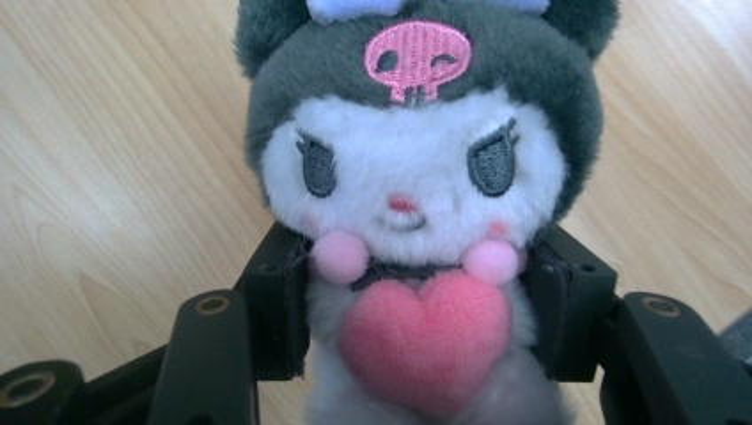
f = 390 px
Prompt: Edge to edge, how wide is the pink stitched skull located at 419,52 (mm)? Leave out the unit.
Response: 15

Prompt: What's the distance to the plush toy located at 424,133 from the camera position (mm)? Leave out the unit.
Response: 71

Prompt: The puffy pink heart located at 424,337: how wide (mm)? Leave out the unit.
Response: 28

